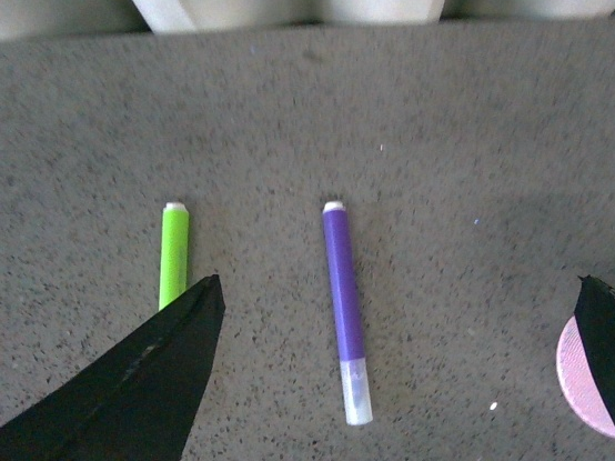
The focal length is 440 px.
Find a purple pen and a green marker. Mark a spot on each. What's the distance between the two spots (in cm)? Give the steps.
Purple pen: at (349, 332), depth ≈ 26.7 cm
Green marker: at (175, 217), depth ≈ 28.0 cm
Offset in the image plane ≈ 13.0 cm
Depth offset = 28.0 − 26.7 = 1.3 cm
Straight-line distance = √(offset in the image plane² + depth offset²) = √(13.0² + 1.3²) = 13.1 cm
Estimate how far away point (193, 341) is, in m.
0.085
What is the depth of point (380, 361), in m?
0.273
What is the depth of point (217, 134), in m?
0.310
